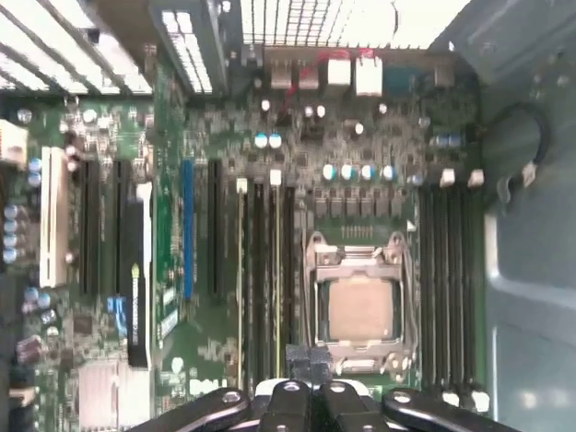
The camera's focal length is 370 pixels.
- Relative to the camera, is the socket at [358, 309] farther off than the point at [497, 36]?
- Yes.
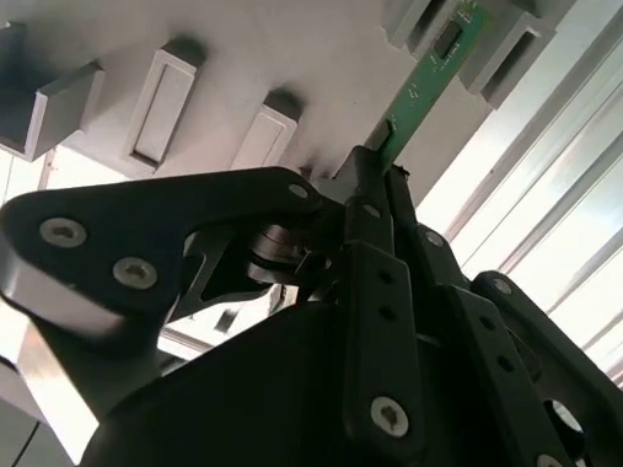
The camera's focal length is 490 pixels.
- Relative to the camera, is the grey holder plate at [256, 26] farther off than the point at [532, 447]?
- Yes.
